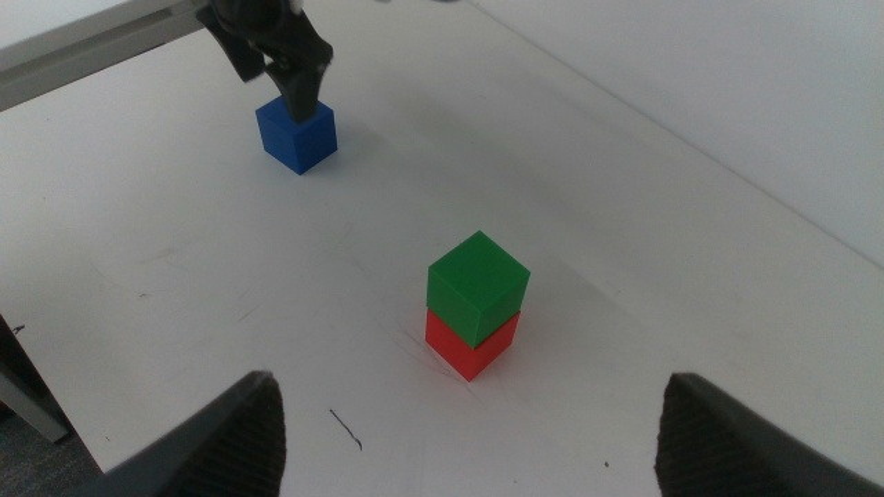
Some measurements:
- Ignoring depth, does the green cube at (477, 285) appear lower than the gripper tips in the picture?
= no
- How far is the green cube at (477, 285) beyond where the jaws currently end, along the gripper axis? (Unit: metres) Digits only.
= 0.28
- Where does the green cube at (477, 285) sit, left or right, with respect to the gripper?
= right
